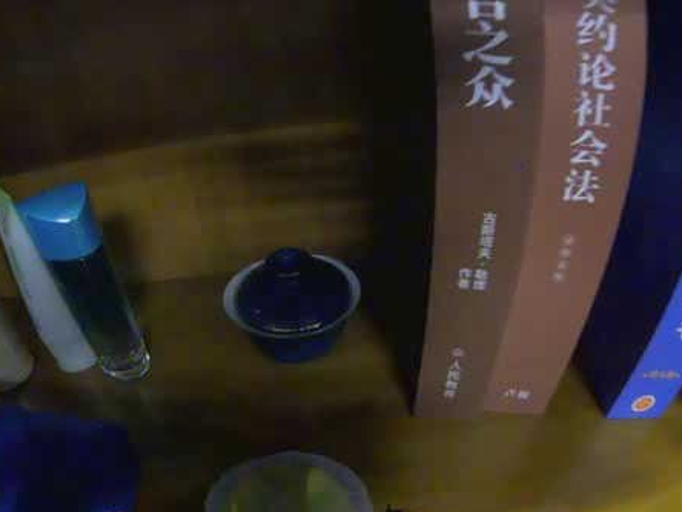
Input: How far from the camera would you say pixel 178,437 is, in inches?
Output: About 9.5in
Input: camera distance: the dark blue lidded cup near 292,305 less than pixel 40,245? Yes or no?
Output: No
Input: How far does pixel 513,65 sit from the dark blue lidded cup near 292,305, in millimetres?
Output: About 175mm
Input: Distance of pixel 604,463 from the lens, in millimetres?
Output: About 214mm
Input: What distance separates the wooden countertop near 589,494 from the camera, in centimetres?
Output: About 20.0cm
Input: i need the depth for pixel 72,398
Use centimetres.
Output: About 26.6cm
